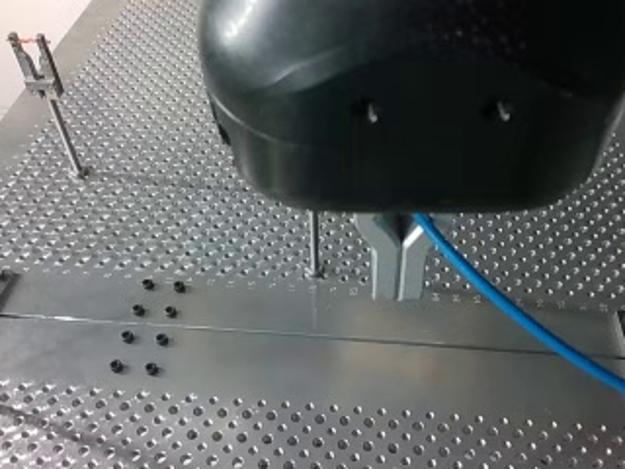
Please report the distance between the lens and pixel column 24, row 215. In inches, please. 25.7 inches
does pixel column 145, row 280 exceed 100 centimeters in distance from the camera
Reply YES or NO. NO
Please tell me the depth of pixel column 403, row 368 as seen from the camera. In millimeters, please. 514 millimeters
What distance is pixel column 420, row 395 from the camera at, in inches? 19.5 inches
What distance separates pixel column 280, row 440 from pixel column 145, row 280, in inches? 8.5 inches
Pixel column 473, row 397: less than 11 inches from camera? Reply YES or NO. NO
